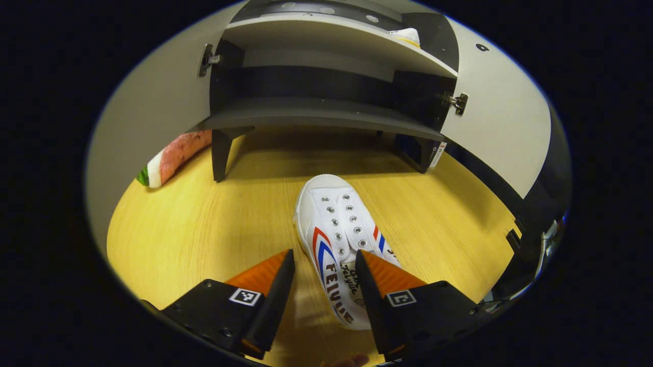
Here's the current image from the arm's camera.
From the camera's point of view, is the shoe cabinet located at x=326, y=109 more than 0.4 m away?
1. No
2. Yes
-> 1
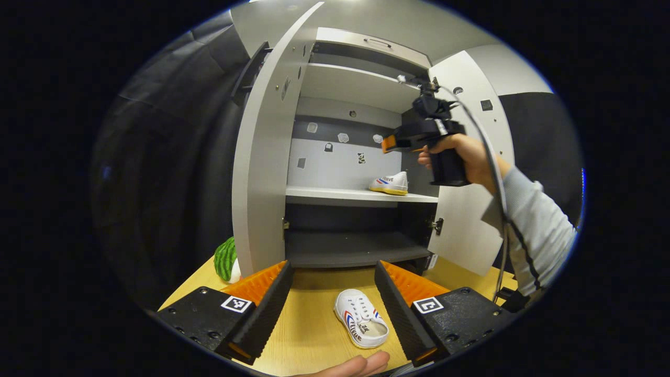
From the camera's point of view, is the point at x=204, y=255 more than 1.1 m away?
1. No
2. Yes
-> 1
